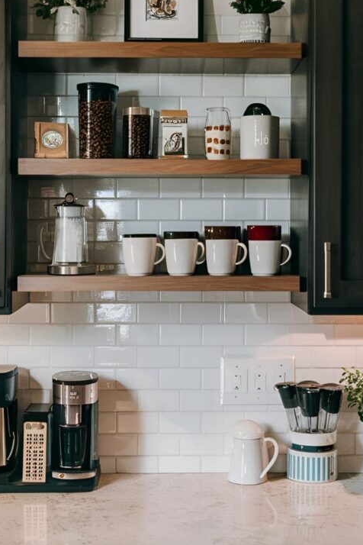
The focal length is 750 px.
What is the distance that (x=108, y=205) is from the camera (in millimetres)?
2357

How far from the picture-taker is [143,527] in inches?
74.1

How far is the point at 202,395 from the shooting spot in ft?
7.78

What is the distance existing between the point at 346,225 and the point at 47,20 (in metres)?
1.13

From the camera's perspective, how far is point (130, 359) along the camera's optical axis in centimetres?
237

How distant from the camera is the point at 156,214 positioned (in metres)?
2.36

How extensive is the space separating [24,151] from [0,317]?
0.52 metres

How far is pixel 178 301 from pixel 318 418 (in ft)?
1.83

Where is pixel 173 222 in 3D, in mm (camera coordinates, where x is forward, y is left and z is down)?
(2361, 25, -158)

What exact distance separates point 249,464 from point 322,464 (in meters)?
0.22

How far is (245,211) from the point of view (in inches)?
92.9

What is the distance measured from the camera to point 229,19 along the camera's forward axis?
234cm

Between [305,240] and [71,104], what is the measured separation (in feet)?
2.82

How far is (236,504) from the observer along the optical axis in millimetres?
2065

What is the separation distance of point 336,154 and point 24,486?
4.16ft

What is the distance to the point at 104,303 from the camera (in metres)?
2.36

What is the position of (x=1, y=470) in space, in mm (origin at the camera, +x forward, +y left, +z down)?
(2168, 520, 570)

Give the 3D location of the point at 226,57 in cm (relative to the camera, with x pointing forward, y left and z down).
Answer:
(207, -12, -60)
